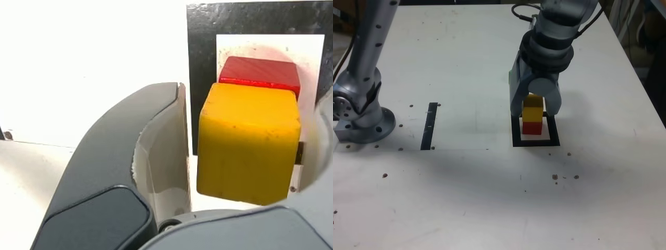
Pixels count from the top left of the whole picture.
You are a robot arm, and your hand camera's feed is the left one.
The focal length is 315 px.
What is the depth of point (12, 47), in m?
0.230
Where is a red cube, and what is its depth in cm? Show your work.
Pixel: (261, 72)
Opposite edges: (223, 66), (299, 80)
Apparent size = √((299 - 223)² + (80 - 66)²) = 77 px
True size ≈ 4.0 cm
Distance from the camera = focal length × true size / apparent size = 315 × 4.0 / 77 = 16.4 cm
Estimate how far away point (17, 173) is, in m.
0.290
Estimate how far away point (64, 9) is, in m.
0.207
